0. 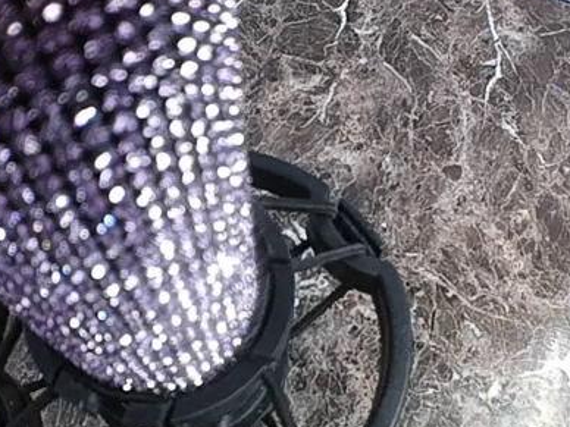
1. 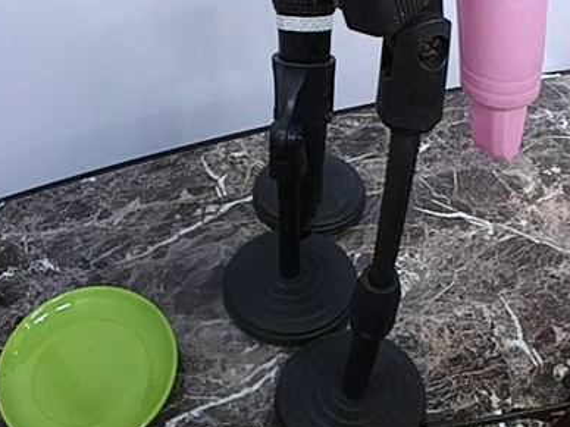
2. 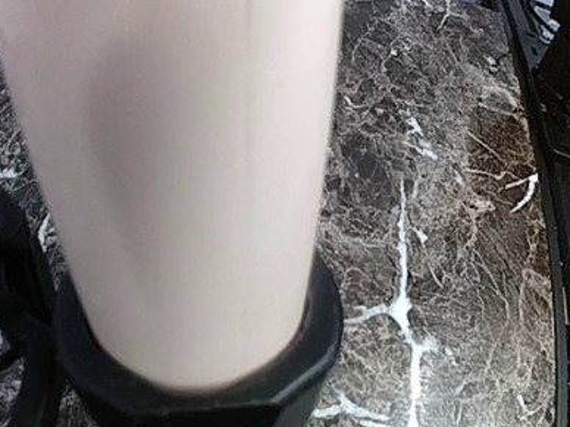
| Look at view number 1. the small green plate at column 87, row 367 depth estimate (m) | 0.36 |
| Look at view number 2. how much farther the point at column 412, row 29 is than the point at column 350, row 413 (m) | 0.22 |
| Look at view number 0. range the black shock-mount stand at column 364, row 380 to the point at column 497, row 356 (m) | 0.10 |
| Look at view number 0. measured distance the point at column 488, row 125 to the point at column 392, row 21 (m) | 0.15 |
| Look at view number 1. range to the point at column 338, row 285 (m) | 0.40 |
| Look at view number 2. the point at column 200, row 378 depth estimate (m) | 0.06 |
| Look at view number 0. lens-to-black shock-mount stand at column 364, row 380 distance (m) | 0.33 |
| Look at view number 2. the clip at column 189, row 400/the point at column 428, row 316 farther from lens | point at column 428, row 316 |
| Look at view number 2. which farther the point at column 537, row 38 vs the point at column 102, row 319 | point at column 537, row 38 |
